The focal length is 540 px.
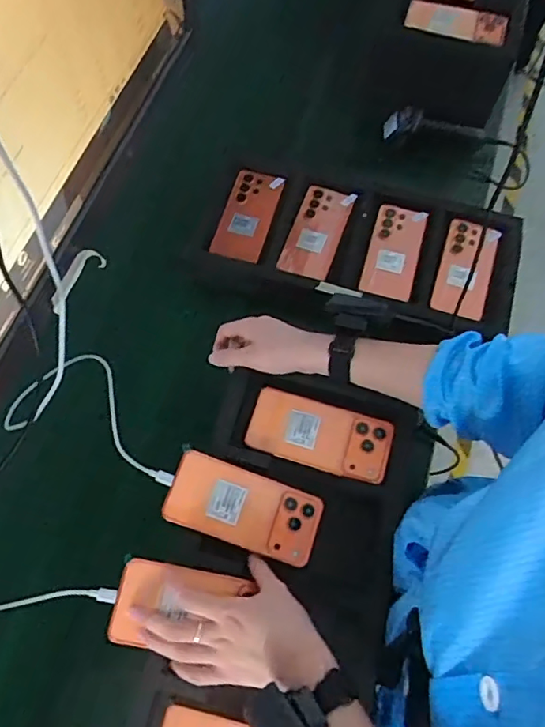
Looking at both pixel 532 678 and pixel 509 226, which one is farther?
pixel 509 226

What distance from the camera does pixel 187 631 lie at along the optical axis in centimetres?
49.7

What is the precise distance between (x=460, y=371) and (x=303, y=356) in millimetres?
170

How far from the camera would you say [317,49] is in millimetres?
951

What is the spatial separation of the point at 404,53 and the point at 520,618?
793mm

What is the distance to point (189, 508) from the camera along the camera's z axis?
22.26 inches

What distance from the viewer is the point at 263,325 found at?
640mm

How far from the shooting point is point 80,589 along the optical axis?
0.527 m

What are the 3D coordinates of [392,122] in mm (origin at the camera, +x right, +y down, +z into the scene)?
(194, -391, 878)

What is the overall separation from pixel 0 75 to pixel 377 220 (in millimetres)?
636

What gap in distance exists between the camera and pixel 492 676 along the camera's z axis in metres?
0.354

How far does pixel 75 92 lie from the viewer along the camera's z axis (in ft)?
1.050

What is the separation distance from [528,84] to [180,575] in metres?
1.546

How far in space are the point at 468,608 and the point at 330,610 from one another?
0.203 meters

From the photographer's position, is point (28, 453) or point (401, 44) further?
point (401, 44)

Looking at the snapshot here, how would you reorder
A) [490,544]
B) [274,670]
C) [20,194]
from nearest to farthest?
1. [20,194]
2. [490,544]
3. [274,670]

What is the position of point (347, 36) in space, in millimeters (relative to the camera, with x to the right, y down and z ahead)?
(122, -527, 872)

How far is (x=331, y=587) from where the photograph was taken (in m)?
0.563

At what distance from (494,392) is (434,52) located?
61.8 cm

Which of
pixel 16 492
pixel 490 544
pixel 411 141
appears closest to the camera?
pixel 490 544

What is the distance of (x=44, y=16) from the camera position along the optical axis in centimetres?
27.1

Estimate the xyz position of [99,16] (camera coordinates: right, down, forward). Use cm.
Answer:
(-10.3, -20.6, 32.1)

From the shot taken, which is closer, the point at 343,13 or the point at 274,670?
the point at 274,670
